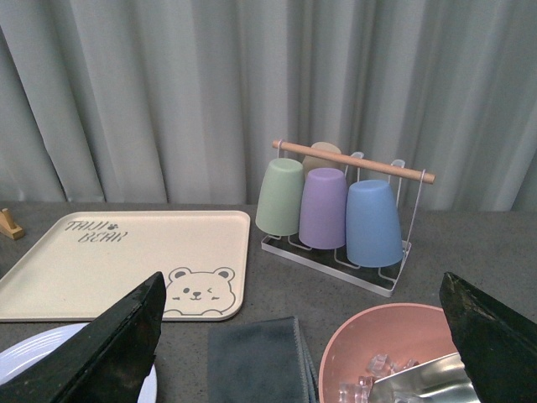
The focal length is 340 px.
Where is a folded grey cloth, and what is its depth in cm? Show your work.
Position in the image: (256, 362)
Edges: (207, 359), (311, 359)
Size in pixels = 311 - 207 = 104 px
Physical size: about 12.4 cm
Depth = focal length * physical size / size in pixels = 340 * 12.4 / 104 = 40.5 cm
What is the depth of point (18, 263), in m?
0.553
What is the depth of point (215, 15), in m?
0.548
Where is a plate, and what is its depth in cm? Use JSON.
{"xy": [35, 351], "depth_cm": 39.2}
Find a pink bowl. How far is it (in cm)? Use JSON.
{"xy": [395, 353], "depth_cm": 36.4}
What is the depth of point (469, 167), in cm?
68.3
